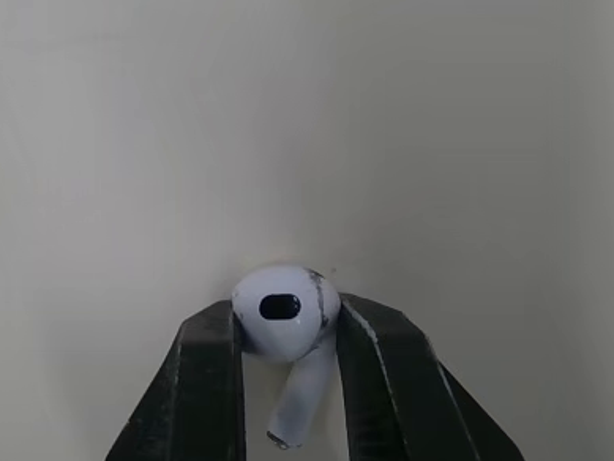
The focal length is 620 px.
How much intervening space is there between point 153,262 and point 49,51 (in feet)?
0.118

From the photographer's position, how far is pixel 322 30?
0.304ft

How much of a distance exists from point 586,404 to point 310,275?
0.163 feet

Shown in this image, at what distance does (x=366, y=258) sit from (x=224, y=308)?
24 millimetres

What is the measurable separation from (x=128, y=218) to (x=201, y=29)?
1.22 inches

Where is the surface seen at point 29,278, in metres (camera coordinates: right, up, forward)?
(-0.045, -0.008, 0.096)

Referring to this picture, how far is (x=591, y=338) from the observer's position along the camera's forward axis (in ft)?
0.334

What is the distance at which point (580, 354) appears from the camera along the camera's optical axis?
102 millimetres

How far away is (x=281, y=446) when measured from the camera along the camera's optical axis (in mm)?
98

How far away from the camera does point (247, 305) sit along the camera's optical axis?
9.2 centimetres

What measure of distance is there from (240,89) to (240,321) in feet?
0.115

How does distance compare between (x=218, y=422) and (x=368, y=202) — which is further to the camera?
(x=368, y=202)

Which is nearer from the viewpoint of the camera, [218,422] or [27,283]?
[218,422]

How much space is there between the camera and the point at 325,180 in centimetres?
9.7

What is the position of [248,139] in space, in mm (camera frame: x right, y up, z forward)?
(-9, 14, 95)

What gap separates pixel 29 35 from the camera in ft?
0.295

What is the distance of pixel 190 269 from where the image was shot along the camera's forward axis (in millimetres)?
97

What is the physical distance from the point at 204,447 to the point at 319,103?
0.054 metres

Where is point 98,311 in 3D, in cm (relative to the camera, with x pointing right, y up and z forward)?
(-3.4, -1.3, 9.8)

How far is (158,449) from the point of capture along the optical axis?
2.53 inches

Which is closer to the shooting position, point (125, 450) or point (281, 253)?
point (125, 450)
